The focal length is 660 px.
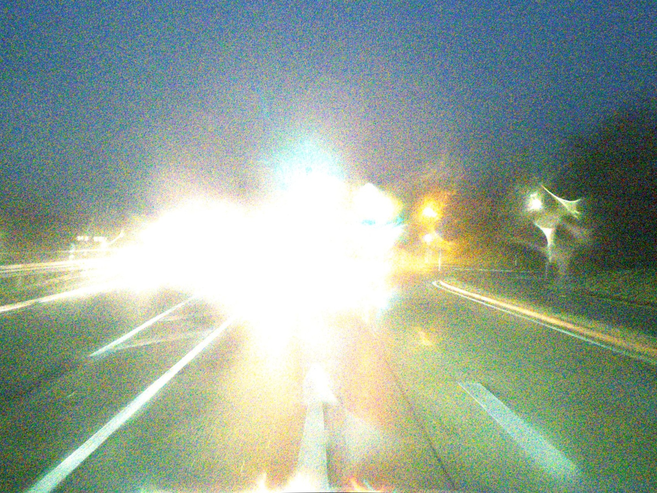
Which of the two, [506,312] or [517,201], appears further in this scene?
[517,201]

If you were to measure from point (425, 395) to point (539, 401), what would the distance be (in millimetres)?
1158

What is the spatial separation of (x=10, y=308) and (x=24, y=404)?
8583 mm

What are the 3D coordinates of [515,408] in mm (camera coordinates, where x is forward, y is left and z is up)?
(6439, -1816, -1502)

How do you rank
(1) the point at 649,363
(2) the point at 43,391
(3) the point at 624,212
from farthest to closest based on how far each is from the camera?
(3) the point at 624,212 → (1) the point at 649,363 → (2) the point at 43,391

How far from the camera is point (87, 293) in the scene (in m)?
19.0

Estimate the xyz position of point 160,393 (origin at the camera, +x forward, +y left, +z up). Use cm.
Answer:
(710, 180, -149)

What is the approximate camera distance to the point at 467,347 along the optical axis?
396 inches

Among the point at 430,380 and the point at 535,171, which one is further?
the point at 535,171

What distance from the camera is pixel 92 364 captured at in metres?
8.37

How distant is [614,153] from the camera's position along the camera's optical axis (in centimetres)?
6479

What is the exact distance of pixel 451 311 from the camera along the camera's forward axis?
52.4 ft

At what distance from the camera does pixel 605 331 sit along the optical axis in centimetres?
1156

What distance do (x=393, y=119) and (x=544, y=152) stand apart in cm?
1184

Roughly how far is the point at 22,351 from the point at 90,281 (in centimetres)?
1306

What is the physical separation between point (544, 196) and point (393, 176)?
468 inches

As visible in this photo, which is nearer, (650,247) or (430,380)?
(430,380)

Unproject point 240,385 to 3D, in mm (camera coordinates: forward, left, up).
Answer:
(7334, 968, -1462)

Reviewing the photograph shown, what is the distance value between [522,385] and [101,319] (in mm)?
8689

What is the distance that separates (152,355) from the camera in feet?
29.5

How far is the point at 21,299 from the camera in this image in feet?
50.2

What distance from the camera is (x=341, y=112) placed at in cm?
4333

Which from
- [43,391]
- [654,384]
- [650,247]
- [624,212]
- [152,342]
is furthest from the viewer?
[624,212]
